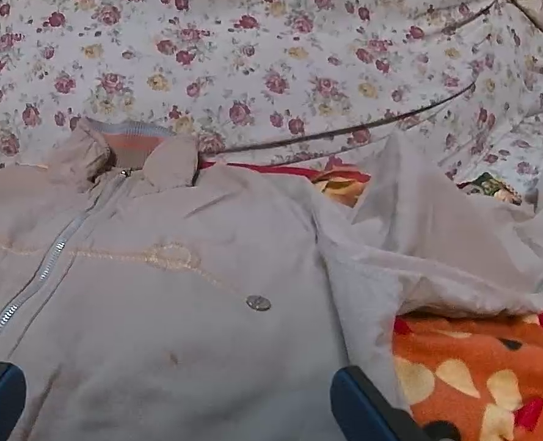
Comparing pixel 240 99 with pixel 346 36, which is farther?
pixel 346 36

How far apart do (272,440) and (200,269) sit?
126 mm

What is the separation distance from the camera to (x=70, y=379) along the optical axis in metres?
0.144

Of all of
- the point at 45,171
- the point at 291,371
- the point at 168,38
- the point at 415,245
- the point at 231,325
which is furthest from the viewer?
the point at 168,38

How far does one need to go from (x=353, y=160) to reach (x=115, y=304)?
0.344 m

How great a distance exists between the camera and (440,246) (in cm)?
25.5

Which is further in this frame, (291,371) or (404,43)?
(404,43)

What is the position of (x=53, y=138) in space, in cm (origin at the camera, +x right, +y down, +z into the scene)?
(-25.7, -10.6, 39.1)

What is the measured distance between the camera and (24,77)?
0.383 m

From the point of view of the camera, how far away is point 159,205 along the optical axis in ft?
1.011

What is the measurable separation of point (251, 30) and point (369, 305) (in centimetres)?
40.1

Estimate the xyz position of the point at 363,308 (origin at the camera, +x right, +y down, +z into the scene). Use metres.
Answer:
(0.047, 0.042, 0.180)

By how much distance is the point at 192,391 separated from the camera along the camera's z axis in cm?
15.3

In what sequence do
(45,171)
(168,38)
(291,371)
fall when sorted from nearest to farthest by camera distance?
1. (291,371)
2. (45,171)
3. (168,38)

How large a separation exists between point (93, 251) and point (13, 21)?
404mm

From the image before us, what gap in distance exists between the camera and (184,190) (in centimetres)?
33.3

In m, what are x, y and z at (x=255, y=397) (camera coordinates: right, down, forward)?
(-0.004, 0.080, 0.159)

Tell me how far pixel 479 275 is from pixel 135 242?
259 mm

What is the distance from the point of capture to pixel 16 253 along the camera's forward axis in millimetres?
224

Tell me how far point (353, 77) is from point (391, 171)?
21.5 cm

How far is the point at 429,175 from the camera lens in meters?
0.275

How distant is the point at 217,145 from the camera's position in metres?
0.423

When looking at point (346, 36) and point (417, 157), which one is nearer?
point (417, 157)
